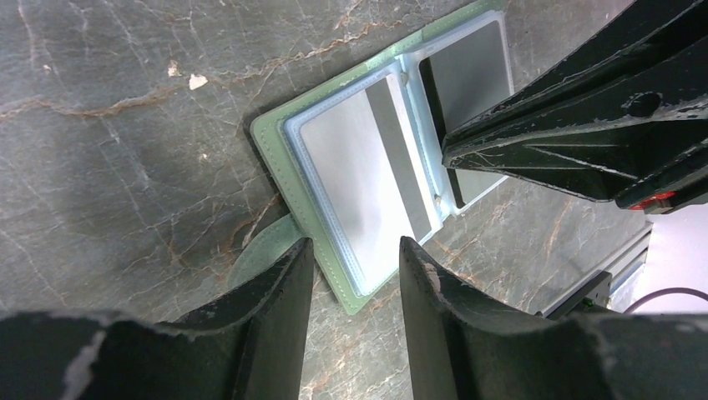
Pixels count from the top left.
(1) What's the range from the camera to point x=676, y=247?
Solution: Around 56.7 centimetres
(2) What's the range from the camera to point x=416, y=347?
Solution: Around 10.3 centimetres
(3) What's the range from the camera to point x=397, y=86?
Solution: Around 16.1 centimetres
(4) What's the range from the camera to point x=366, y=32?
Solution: Around 15.8 centimetres
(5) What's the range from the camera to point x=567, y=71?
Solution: Around 14.2 centimetres
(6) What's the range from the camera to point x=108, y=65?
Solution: Around 10.4 centimetres
